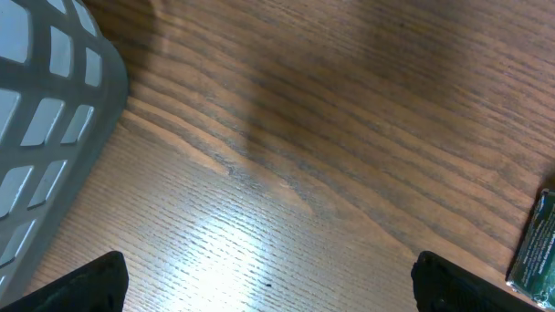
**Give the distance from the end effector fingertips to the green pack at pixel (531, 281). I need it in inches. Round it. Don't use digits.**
seven inches

